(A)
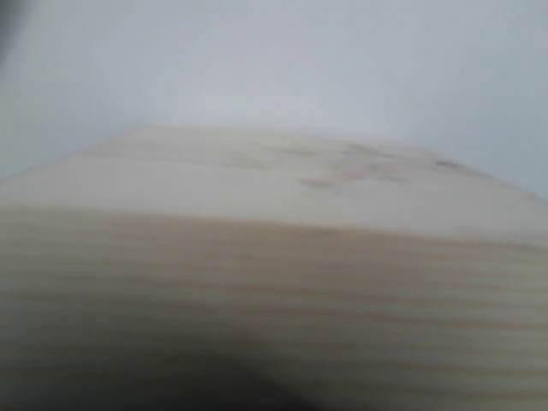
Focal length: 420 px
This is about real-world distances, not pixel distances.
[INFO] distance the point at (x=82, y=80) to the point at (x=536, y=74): 13.3 cm.
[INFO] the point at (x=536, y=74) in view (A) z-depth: 12.6 cm.
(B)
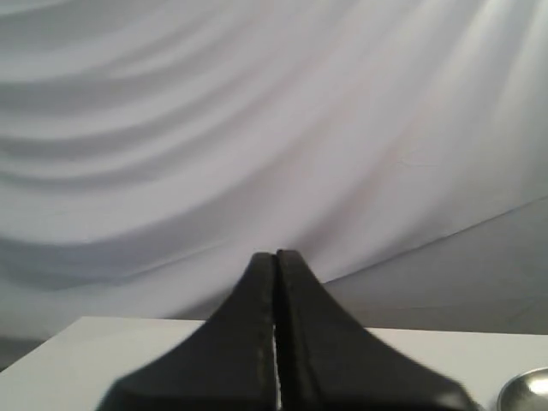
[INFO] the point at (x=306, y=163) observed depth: 106.7 cm.
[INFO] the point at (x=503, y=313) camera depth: 105.6 cm.
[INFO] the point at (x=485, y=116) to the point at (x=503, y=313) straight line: 48.9 cm.
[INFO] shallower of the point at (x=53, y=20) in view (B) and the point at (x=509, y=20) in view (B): The point at (x=509, y=20) in view (B).
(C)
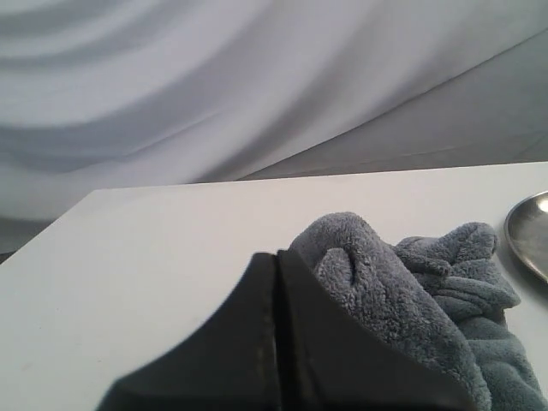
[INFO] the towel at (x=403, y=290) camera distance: 26.1 cm.
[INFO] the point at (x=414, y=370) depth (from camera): 6.1 cm.
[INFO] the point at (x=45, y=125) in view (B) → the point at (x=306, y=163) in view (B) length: 74.8 cm.
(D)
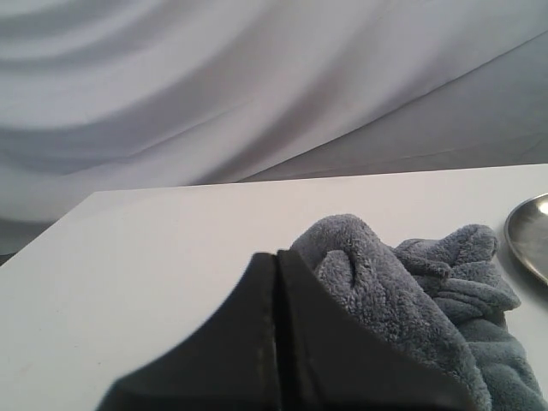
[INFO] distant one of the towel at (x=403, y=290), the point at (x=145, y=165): The point at (x=145, y=165).
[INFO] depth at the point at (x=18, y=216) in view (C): 139.4 cm.
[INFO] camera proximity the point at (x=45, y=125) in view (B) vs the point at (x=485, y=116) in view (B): The point at (x=485, y=116) in view (B).
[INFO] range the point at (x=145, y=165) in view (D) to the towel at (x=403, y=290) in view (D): 108.4 cm.
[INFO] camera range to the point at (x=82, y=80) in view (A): 12.4 cm.
